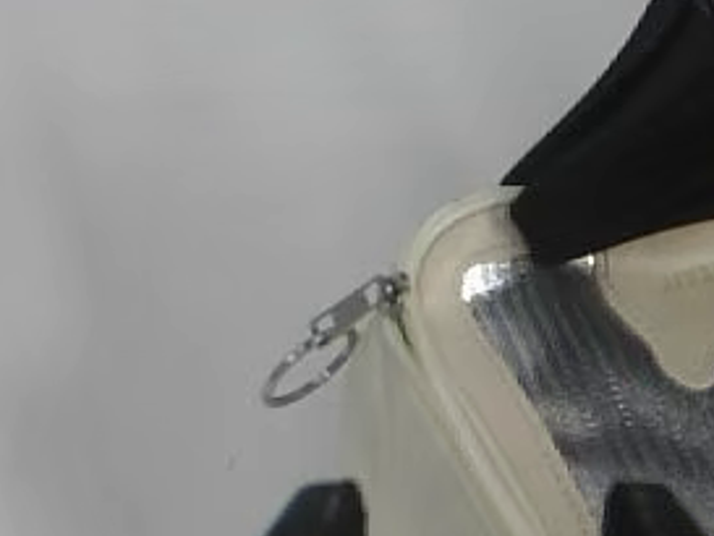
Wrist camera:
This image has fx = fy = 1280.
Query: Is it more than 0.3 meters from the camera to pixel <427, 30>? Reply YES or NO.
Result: YES
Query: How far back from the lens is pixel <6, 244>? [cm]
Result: 44.7 centimeters
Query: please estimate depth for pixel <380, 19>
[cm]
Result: 54.4 centimeters
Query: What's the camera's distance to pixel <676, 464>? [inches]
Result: 10.2 inches
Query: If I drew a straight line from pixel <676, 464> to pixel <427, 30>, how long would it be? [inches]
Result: 12.6 inches
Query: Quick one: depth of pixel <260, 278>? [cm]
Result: 45.5 centimeters
